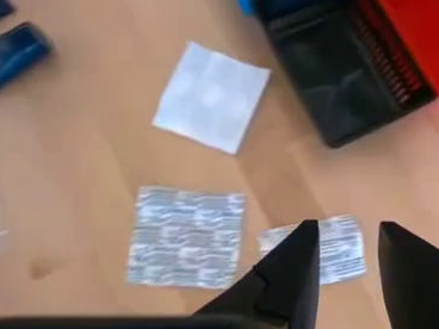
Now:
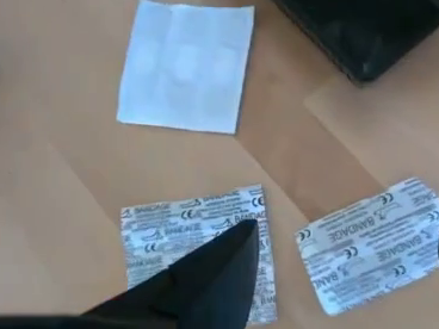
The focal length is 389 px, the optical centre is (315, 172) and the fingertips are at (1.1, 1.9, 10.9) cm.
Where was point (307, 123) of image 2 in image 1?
[286, 160]
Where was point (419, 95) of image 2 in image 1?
[366, 162]
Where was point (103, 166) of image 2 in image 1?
[133, 152]
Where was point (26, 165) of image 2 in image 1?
[74, 137]
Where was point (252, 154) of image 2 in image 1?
[242, 172]
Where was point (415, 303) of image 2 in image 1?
[328, 297]
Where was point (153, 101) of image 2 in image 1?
[182, 116]
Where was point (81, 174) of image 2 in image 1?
[115, 154]
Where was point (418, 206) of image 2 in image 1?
[345, 234]
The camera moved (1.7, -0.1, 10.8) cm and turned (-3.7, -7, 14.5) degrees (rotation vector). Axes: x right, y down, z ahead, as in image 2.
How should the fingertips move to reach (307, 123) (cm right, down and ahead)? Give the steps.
In image 1: (286, 160)
Lens distortion: small
With the camera's turn undone = (286, 160) rotated by (3.7, 7, -14.5) degrees = (328, 137)
Parallax in x = 328 − 307 = 21 px
Pixels from centre = 328 − 315 = 13 px
Depth = (focal length × move right − pixels from centre × move ahead) / parallax = (389 × 1.7 − 13 × 10.8) / 21 = (661.3 − 140.4) / 21 = 520.9 / 21 = 24.8 cm
Right of the camera = (x − centre x) × depth / focal length = (307 − 315) × 24.8 / 389 = -0.5 cm
Down from the camera = (y − centre y) × depth / focal length = (123 − 172) × 24.8 / 389 = -3.1 cm
From the fingertips = (right, down, depth) − fingertips = (-0.5, -3.1, 24.8) − (1.1, 1.9, 10.9) = (-1.6, -5.0, 13.9) cm
Between the fingers? no
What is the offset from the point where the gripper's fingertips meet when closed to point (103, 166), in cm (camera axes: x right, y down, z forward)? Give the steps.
In image 1: (133, 152)
Lens distortion: small
With the camera's turn undone = (133, 152) rotated by (3.7, 7, -14.5) degrees = (185, 167)
Parallax in x = 185 − 103 = 82 px
Pixels from centre = 185 − 315 = -130 px
Depth = (focal length × move right − pixels from centre × move ahead) / parallax = (389 × 1.7 − (-130) × 10.8) / 82 = (661.3 − (-1404)) / 82 = 2065.3 / 82 = 25.2 cm
Right of the camera = (x − centre x) × depth / focal length = (103 − 315) × 25.2 / 389 = -13.7 cm
Down from the camera = (y − centre y) × depth / focal length = (166 − 172) × 25.2 / 389 = -0.4 cm
From the fingertips = (right, down, depth) − fingertips = (-13.7, -0.4, 25.2) − (1.1, 1.9, 10.9) = (-14.8, -2.3, 14.3) cm
Between the fingers? no
